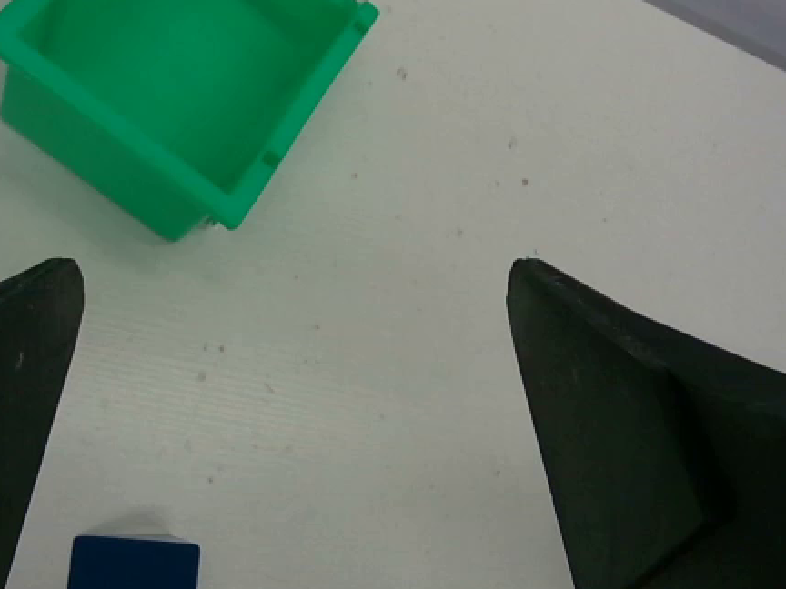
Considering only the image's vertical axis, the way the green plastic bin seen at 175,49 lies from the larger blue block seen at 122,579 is up.
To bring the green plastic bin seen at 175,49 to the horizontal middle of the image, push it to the right.
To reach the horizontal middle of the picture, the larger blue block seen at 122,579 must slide right.
